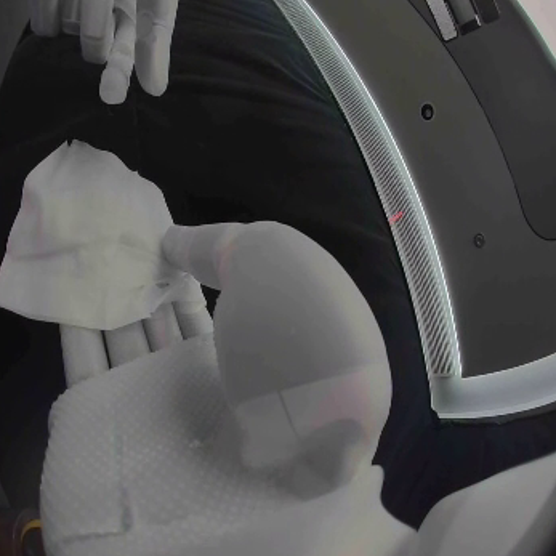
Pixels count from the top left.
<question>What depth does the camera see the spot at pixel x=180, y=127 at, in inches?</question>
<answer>About 24.2 in.</answer>
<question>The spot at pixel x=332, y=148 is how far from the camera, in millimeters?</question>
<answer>About 1002 mm.</answer>
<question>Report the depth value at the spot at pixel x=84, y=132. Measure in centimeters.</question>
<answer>About 42.1 cm.</answer>
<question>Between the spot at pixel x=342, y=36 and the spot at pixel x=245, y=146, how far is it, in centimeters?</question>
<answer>About 122.0 cm.</answer>
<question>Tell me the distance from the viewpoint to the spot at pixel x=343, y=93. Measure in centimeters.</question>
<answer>About 112.6 cm.</answer>
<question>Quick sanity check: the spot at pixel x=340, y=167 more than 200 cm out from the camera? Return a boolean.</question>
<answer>False</answer>
